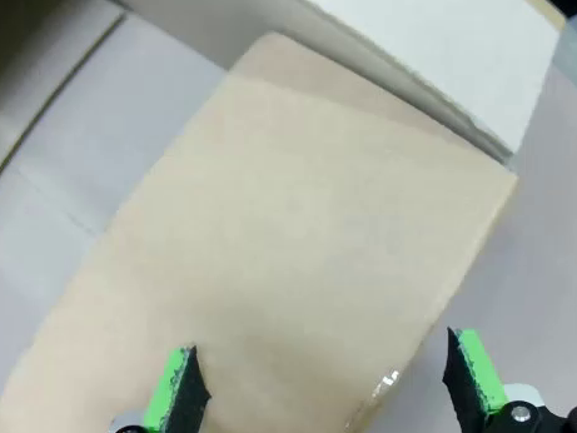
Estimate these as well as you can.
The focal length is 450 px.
What's the range from the camera to the spot at pixel 199,257, in inches?
6.2 in
What's the range from the camera to the spot at pixel 160,240, in inches?
6.3 in
What's the range from the camera to the spot at pixel 366,263, in inches?
6.0 in
